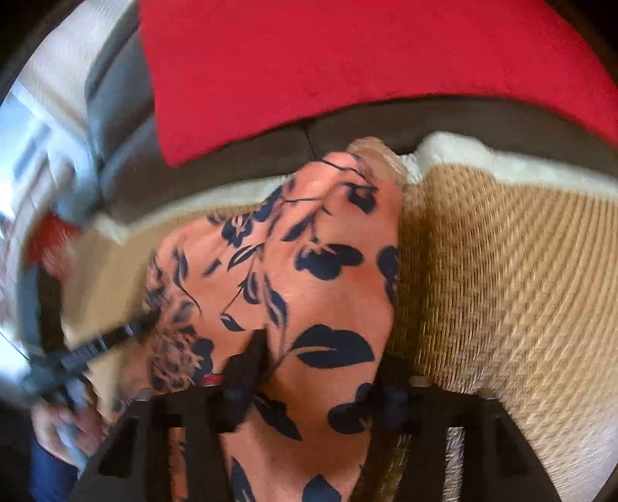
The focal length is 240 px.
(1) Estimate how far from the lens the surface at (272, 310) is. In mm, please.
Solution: ~107 mm
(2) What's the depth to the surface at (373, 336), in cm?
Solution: ~9.1 cm
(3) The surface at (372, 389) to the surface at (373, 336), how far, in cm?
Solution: ~2.2 cm
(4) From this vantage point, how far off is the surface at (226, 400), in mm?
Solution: ~73 mm
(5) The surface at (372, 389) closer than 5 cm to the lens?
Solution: no
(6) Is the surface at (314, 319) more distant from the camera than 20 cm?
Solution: no
